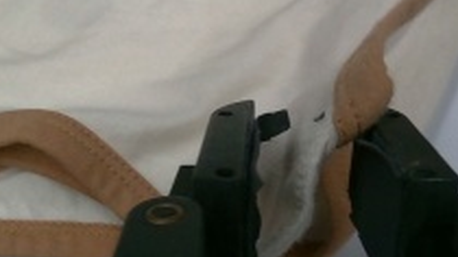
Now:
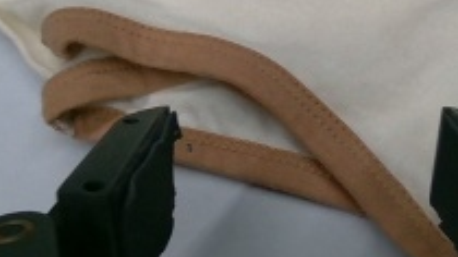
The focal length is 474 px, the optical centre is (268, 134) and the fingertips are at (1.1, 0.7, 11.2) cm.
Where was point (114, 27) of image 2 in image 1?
out of view
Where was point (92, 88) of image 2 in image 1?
out of view
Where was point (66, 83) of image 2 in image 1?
out of view
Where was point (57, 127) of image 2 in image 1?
out of view
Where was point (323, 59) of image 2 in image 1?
[125, 124]
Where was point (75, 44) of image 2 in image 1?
out of view
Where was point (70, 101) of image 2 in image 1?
out of view
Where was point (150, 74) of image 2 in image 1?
out of view
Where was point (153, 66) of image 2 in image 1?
out of view
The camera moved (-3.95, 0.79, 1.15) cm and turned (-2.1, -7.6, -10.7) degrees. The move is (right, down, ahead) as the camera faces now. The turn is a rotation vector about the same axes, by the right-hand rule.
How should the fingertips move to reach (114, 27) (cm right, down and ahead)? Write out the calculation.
Same point in image 1: out of view, so can't triangulate
Depth by eye ≈ 12.8 cm
Right of the camera = (x - centre x) · depth / focal length = (114 - 268) · 12.8 / 474 = -4.2 cm
Down from the camera = (y - centre y) · depth / focal length = (27 - 134) · 12.8 / 474 = -2.9 cm
Offset = (right, down, depth) - fingertips = (-4.2, -2.9, 12.8) - (1.1, 0.7, 11.2) = (-5.3, -3.6, 1.6) cm
Between the fingers? no
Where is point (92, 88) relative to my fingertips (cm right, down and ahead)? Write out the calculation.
Same point in image 1: out of view, so can't triangulate
Depth by eye ≈ 12.7 cm
Right of the camera = (x - centre x) · depth / focal length = (92 - 268) · 12.7 / 474 = -4.7 cm
Down from the camera = (y - centre y) · depth / focal length = (88 - 134) · 12.7 / 474 = -1.2 cm
Offset = (right, down, depth) - fingertips = (-4.7, -1.2, 12.7) - (1.1, 0.7, 11.2) = (-5.8, -1.9, 1.5) cm
Between the fingers? no
